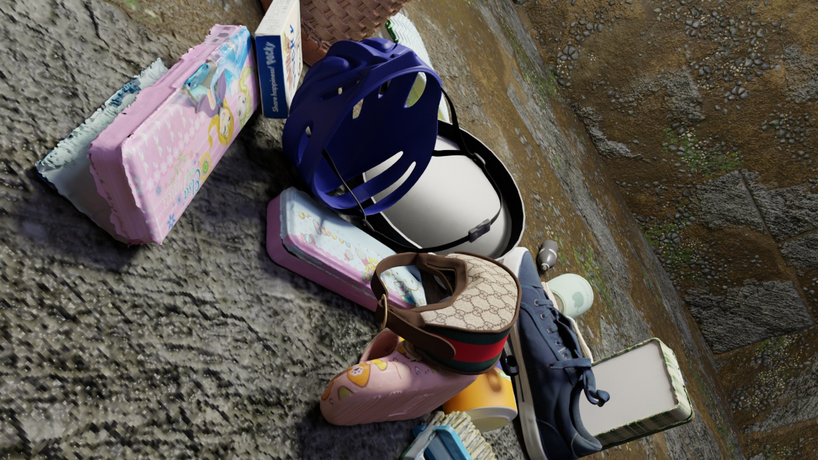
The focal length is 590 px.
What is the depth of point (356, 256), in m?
0.579
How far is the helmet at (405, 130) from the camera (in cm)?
54.7
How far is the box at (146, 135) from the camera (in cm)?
46.0
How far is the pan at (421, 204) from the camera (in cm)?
69.7
